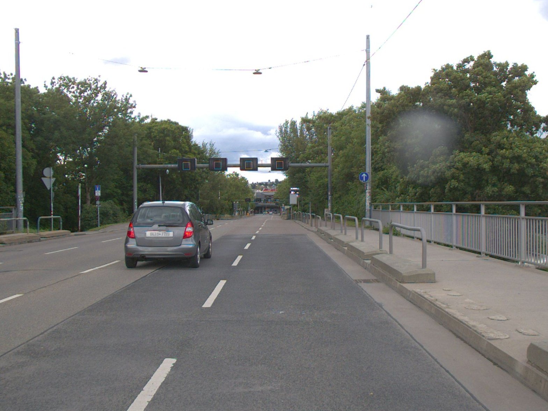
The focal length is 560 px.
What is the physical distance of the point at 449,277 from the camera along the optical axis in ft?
33.4

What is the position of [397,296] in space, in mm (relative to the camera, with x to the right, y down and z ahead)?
(2046, 1440, 9267)

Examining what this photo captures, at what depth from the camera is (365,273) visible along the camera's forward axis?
12336 millimetres

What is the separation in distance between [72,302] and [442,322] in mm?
5519

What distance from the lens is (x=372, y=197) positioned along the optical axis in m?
35.7

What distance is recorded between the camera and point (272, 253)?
18.1 m

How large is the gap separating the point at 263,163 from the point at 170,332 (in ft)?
169

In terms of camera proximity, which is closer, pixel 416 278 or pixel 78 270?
pixel 416 278

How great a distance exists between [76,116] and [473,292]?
50.3 metres

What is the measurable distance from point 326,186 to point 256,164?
416 inches

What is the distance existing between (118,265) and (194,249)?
2777 millimetres

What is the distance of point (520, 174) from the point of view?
900 inches

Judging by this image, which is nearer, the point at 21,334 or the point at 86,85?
the point at 21,334

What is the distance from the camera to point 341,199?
5783 centimetres

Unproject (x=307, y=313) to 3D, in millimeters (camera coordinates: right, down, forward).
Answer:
(480, 1454, 7954)

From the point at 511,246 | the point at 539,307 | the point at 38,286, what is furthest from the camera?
the point at 511,246

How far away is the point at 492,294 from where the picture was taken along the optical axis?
8.30 meters

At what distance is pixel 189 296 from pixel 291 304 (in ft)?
5.90

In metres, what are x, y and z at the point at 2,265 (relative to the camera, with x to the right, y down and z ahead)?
(-7.19, 1.53, 15.15)

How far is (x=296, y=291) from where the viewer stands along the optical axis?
32.8 ft

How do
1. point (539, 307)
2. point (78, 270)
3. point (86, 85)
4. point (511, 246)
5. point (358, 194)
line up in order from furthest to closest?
point (86, 85), point (358, 194), point (78, 270), point (511, 246), point (539, 307)

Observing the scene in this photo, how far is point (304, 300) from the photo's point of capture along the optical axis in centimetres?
897
